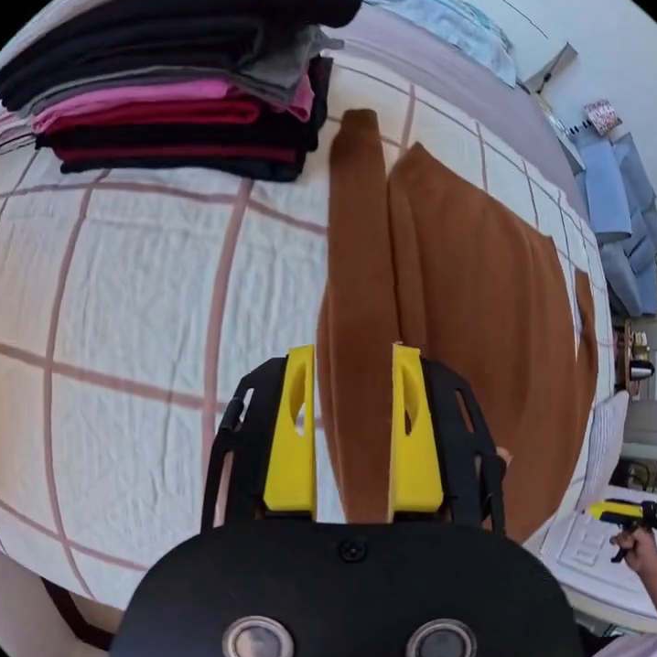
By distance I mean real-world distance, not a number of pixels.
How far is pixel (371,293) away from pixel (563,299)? About 50.1cm.
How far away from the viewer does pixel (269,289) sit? About 24.6cm.
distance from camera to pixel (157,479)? About 18.7cm.
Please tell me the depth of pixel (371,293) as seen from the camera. About 26.0cm.
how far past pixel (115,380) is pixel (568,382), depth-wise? About 18.9cm.
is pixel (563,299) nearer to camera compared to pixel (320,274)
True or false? False.
